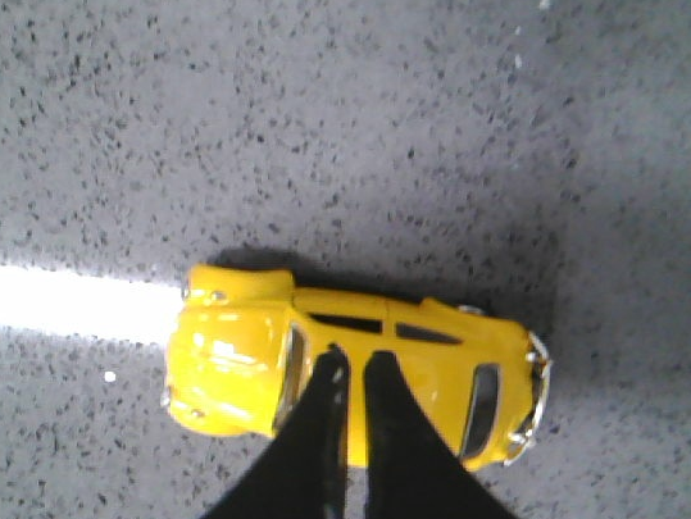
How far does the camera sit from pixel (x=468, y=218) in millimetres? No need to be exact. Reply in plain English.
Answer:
It's roughly 189 millimetres from the lens.
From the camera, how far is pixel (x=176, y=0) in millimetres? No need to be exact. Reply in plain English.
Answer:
Approximately 182 millimetres.
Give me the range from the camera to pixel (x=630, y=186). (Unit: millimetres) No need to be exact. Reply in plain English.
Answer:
Approximately 188 millimetres.
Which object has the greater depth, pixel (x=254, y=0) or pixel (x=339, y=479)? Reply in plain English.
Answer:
Pixel (x=254, y=0) is deeper.
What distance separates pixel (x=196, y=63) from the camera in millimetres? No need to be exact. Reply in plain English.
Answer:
Somewhere near 184 millimetres.
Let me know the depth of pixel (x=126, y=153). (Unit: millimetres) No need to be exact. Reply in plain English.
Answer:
About 187 millimetres.
